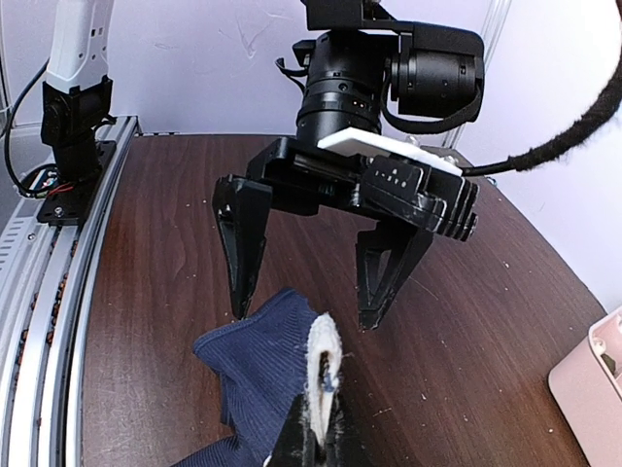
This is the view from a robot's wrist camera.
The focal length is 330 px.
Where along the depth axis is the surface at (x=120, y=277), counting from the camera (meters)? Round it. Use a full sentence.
The estimated depth of the surface at (x=120, y=277) from the camera is 0.29 m.
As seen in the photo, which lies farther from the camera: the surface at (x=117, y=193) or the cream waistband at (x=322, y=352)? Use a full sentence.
Comparing the surface at (x=117, y=193) with the cream waistband at (x=322, y=352), the object at greater depth is the surface at (x=117, y=193).
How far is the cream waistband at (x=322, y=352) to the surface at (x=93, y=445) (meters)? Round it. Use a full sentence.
Going straight from the cream waistband at (x=322, y=352) to the surface at (x=93, y=445) covers 0.23 m.
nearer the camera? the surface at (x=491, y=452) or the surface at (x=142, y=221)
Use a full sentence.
Of the surface at (x=491, y=452) and the surface at (x=142, y=221), the shallower in depth is the surface at (x=491, y=452).
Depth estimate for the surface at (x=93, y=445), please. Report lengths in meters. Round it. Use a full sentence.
In camera coordinates, the surface at (x=93, y=445) has a depth of 0.17 m.
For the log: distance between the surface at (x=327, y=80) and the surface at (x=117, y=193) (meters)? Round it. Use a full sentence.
Taking depth into account, the surface at (x=327, y=80) and the surface at (x=117, y=193) are 0.33 m apart.
